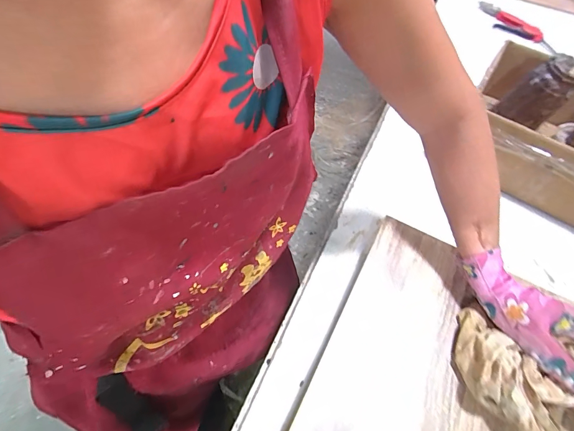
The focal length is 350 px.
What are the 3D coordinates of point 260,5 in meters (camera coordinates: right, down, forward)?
(-0.015, -0.118, 0.190)

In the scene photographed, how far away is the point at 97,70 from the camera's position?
14.9 centimetres

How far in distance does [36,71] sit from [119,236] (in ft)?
0.313

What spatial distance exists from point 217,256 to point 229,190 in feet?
0.220

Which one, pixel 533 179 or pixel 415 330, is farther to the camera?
pixel 533 179

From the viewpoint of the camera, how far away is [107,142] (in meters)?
0.168

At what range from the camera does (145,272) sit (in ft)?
0.780

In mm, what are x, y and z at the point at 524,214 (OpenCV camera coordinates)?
(404, -3, 584)

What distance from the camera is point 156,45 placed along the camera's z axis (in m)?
0.162

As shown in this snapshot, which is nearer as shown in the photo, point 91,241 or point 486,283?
point 91,241

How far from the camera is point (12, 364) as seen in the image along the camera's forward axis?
1.229 meters

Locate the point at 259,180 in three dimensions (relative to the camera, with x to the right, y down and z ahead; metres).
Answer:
(-0.021, -0.027, 0.258)

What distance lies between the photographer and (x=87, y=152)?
0.166 meters

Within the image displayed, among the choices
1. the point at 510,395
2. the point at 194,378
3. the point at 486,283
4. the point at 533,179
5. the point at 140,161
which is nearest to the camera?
the point at 140,161

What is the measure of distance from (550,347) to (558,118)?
0.566 metres

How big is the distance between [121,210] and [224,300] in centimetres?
19.3

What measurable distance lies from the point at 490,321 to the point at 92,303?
1.242 feet

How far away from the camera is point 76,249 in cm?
19.4

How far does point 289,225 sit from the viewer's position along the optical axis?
0.377 meters

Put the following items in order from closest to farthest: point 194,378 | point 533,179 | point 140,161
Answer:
1. point 140,161
2. point 194,378
3. point 533,179

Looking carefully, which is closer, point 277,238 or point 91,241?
point 91,241

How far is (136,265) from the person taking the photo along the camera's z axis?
0.748ft

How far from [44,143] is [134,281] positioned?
0.357 feet
